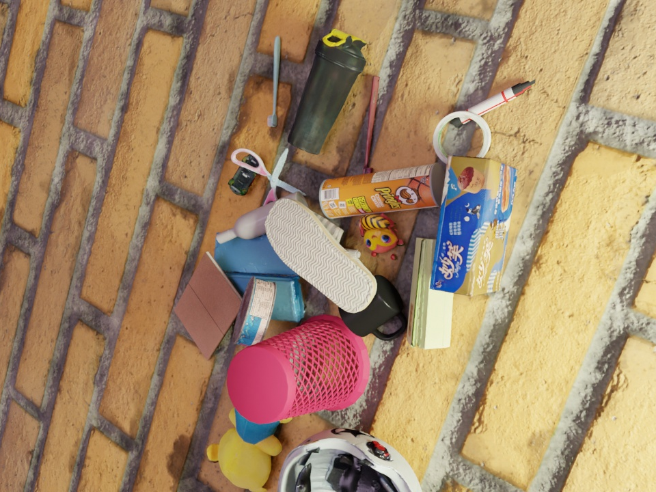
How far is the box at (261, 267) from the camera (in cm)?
126.1
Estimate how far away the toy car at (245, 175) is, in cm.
127.7
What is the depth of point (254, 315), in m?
1.138
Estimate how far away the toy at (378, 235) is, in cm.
111.1
